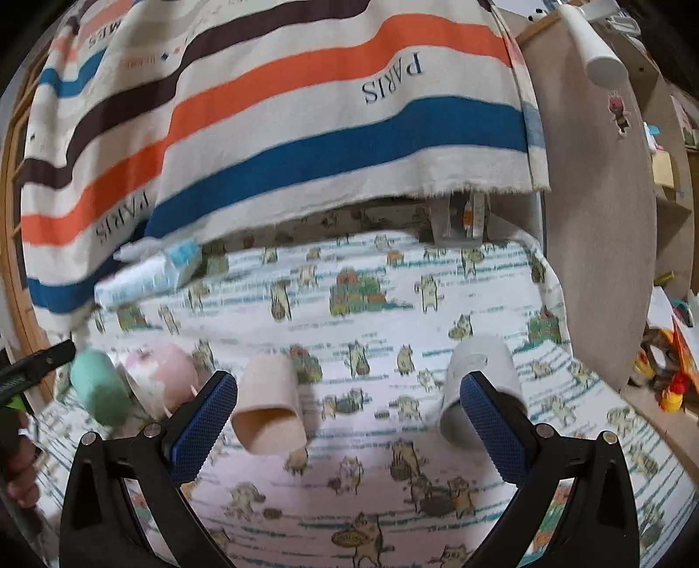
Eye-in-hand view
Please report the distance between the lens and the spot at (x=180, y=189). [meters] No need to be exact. about 0.34m
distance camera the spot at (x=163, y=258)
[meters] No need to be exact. about 0.33m
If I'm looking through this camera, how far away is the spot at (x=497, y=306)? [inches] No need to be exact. about 14in
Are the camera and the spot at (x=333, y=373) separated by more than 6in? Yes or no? yes
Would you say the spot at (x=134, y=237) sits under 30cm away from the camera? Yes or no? no
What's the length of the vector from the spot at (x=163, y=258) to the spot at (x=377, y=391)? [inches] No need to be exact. about 14in
